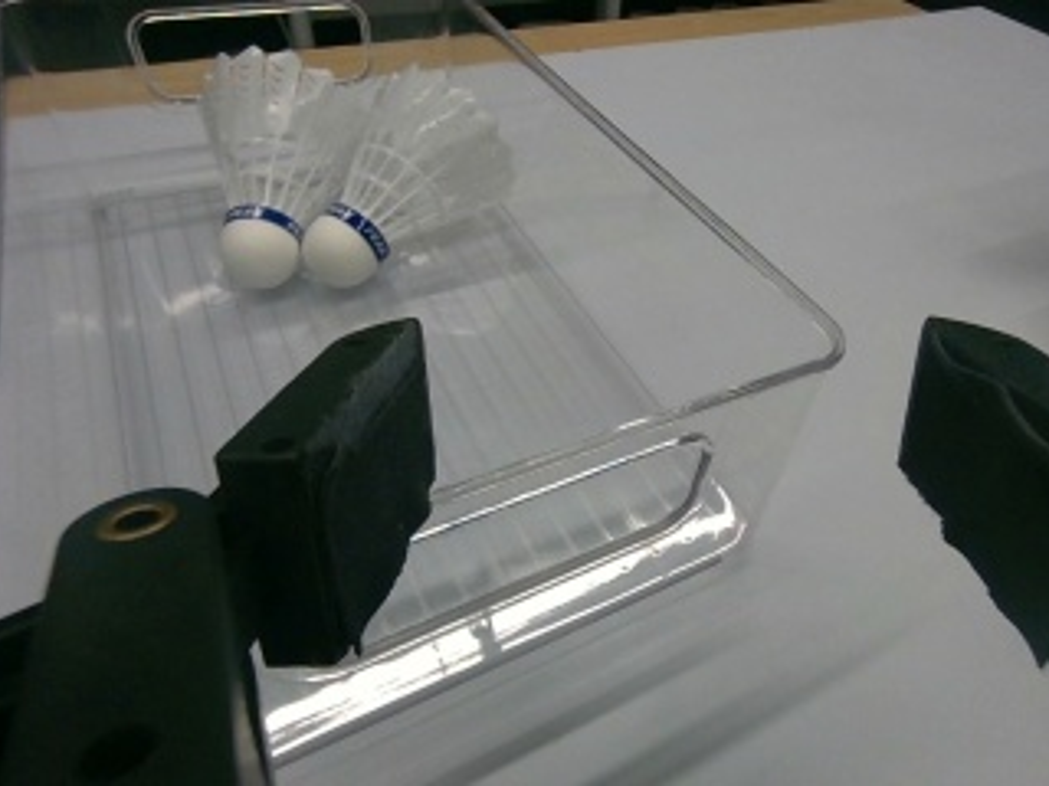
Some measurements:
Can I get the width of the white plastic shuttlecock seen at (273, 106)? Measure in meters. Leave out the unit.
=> 0.043
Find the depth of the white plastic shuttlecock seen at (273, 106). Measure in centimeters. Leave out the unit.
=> 25.1
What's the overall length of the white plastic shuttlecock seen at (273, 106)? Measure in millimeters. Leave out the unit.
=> 74
